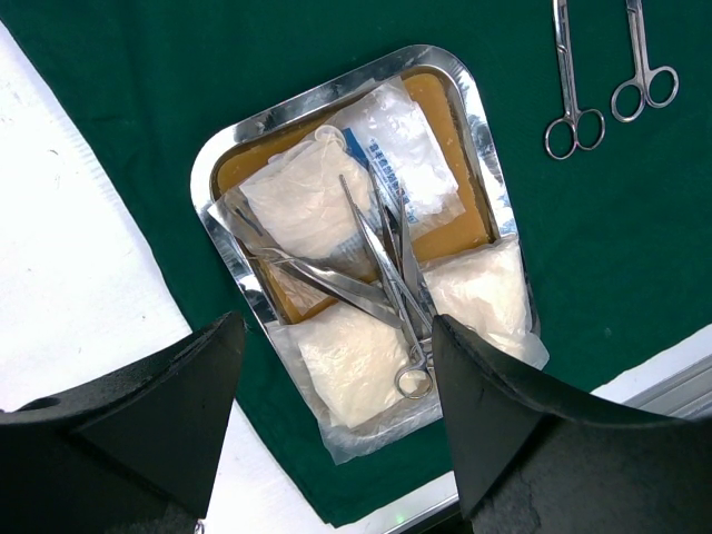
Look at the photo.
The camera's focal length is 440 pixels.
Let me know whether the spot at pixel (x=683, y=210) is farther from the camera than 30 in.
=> No.
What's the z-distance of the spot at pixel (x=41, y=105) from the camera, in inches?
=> Roughly 9.4 in.
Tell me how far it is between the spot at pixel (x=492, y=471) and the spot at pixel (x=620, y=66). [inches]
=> Roughly 12.9 in.
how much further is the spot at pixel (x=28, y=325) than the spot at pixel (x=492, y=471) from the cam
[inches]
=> Roughly 7.4 in.
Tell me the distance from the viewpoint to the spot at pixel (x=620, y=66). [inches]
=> Roughly 11.9 in.
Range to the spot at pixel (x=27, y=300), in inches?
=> Roughly 10.5 in.
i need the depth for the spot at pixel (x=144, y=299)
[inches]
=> Roughly 11.2 in.
